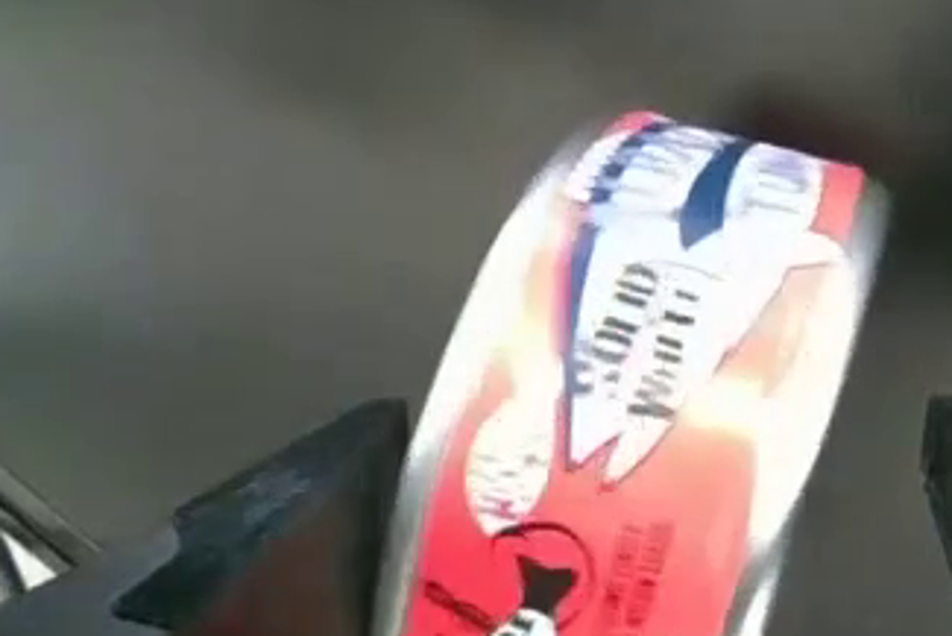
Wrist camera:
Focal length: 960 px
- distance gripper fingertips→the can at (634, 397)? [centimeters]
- ~2.1 centimeters.
